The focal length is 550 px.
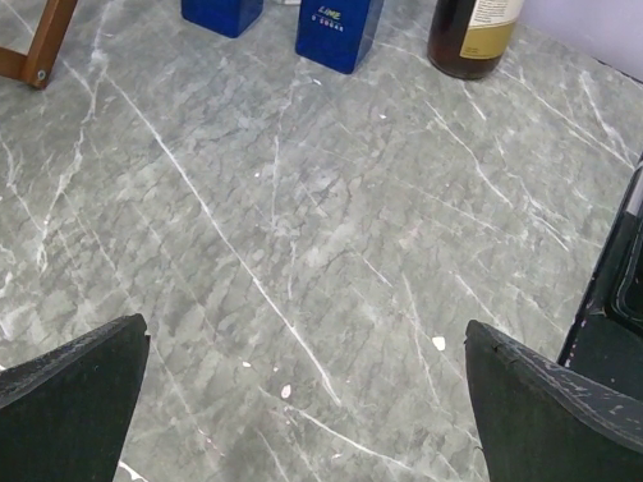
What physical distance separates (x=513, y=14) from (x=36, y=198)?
0.419 metres

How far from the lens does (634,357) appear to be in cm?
37.3

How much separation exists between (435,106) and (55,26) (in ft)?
1.042

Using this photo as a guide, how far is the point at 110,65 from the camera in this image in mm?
468

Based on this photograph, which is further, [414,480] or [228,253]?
[228,253]

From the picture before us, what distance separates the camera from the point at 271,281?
365 mm

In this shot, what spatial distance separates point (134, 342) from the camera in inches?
5.47

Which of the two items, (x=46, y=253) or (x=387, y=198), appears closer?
(x=46, y=253)

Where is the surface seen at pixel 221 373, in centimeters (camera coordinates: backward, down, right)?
(-32.1, 7.8, -5.8)

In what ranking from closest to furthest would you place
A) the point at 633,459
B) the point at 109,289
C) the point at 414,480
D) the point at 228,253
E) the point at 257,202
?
1. the point at 633,459
2. the point at 414,480
3. the point at 109,289
4. the point at 228,253
5. the point at 257,202

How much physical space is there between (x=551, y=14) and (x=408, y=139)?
327 mm

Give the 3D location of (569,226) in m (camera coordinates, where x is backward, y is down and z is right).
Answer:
(-0.443, -0.011, 0.200)

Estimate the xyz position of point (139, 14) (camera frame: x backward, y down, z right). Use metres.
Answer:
(-0.517, -0.208, -0.167)

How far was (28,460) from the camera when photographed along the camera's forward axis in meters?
0.090

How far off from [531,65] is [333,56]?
0.220 metres

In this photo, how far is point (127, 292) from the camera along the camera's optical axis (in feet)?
1.128

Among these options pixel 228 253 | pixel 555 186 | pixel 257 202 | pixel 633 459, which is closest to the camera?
pixel 633 459

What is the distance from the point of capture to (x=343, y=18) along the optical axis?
0.475 metres

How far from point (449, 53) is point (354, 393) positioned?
0.344m

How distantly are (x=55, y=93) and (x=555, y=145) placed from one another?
1.403ft

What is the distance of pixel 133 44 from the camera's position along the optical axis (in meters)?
0.490

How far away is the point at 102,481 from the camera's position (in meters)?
0.119

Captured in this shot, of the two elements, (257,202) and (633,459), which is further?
(257,202)
